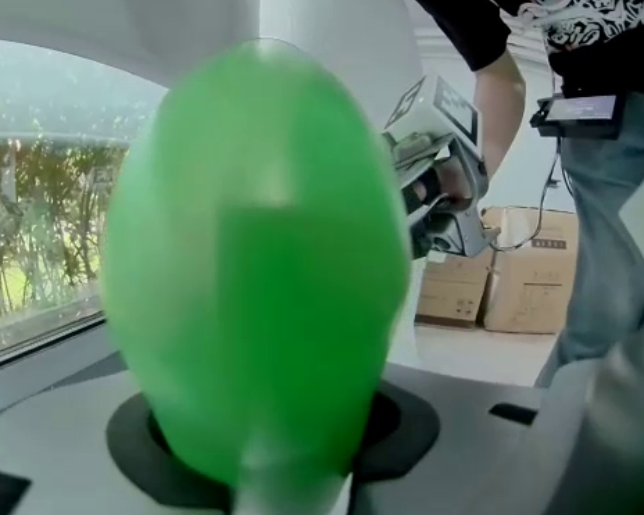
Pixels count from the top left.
closer to camera: point x=451, y=249 or the bottle at x=253, y=274?
bottle at x=253, y=274

Can you tell how far point x=430, y=95 is from the camera in inches?
5.4

I want to know how far point x=312, y=192 is from the camera. I need it in inches.
1.8

I'd like the distance from the camera to point x=432, y=104. I need it in inches.
5.3

Tell me how far into the scene point x=437, y=110 sits, measured from the camera. I need it in inches.
5.3

Quick sanity check: point x=186, y=372 more than 1.1 inches out from the camera?
yes

Where along the depth axis is point x=287, y=357, counting from the camera in inches?
1.8

